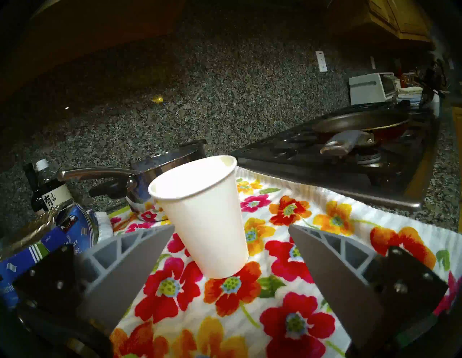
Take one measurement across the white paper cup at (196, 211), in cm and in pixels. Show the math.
Actual size ≈ 12.1 cm
Edge pixels: (190, 162), (205, 275)
Apparent size = √((205 - 190)² + (275 - 162)²) = 114 px
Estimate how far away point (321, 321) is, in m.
0.105
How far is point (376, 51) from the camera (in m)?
1.155
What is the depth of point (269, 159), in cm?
41.9
